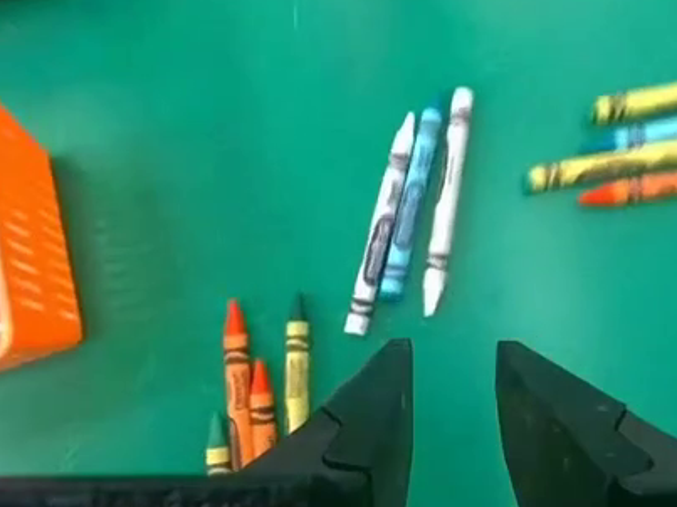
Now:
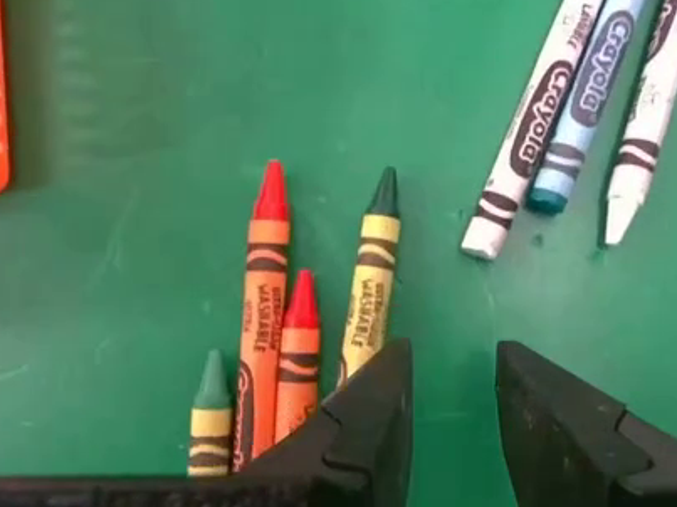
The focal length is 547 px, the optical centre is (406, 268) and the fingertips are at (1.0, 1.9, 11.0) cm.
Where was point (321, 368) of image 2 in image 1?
[276, 414]
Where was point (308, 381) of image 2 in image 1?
[269, 422]
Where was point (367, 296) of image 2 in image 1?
[294, 369]
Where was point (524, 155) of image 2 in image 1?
[371, 274]
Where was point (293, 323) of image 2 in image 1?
[255, 391]
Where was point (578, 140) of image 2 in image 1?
[401, 259]
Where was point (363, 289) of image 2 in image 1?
[292, 365]
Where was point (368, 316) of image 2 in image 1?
[296, 380]
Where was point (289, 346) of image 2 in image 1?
[255, 404]
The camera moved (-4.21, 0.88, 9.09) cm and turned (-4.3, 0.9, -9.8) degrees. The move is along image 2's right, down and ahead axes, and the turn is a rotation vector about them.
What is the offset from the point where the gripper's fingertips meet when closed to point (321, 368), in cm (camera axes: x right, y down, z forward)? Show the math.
In image 1: (276, 414)
Lens distortion: small
With the camera's turn undone = (276, 414) rotated by (4.3, -0.9, 9.8) degrees = (250, 347)
Parallax in x = 250 - 321 = -71 px
Pixels from centre = 250 - 406 = -156 px
Depth = (focal length * move right - pixels from centre * move ahead) / parallax = (547 * (-4.21) - (-156) * 9.09) / (-71) = (-2302.87 - (-1418.04)) / (-71) = -884.83 / (-71) = 12.5 cm
Right of the camera = (x - centre x) * depth / focal length = (321 - 406) * 12.5 / 547 = -1.9 cm
Down from the camera = (y - centre y) * depth / focal length = (368 - 268) * 12.5 / 547 = 2.3 cm
Offset = (right, down, depth) - fingertips = (-1.9, 2.3, 12.5) - (1.0, 1.9, 11.0) = (-2.9, 0.4, 1.5) cm
Would the fingertips close on that exact spot? maybe
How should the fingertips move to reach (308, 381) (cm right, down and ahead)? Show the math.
In image 1: (269, 422)
Lens distortion: small
With the camera's turn undone = (269, 422) rotated by (4.3, -0.9, 9.8) degrees = (242, 354)
Parallax in x = 242 - 308 = -66 px
Pixels from centre = 242 - 406 = -164 px
Depth = (focal length * move right - pixels from centre * move ahead) / parallax = (547 * (-4.21) - (-164) * 9.09) / (-66) = (-2302.87 - (-1490.76)) / (-66) = -812.11 / (-66) = 12.3 cm
Right of the camera = (x - centre x) * depth / focal length = (308 - 406) * 12.3 / 547 = -2.2 cm
Down from the camera = (y - centre y) * depth / focal length = (381 - 268) * 12.3 / 547 = 2.5 cm
Offset = (right, down, depth) - fingertips = (-2.2, 2.5, 12.3) - (1.0, 1.9, 11.0) = (-3.2, 0.6, 1.3) cm
Would the fingertips close on that exact spot? maybe
